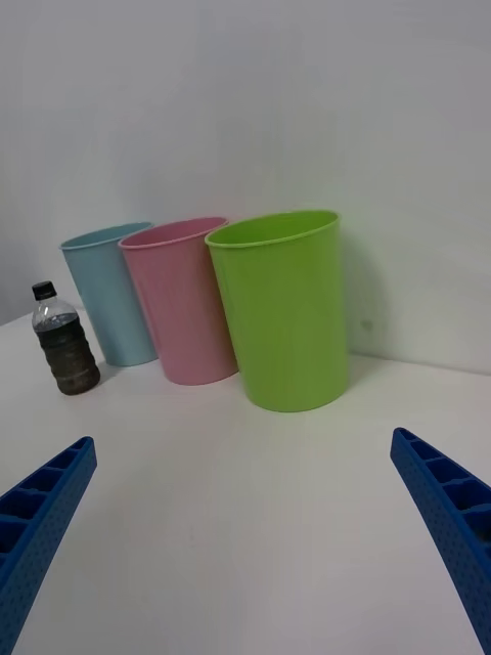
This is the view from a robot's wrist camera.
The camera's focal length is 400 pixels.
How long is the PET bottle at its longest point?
7.5 inches
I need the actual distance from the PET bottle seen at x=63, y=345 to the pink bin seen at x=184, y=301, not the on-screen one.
8.8 inches
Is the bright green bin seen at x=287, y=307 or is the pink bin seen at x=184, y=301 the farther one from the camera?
the pink bin
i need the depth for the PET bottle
24.6 inches
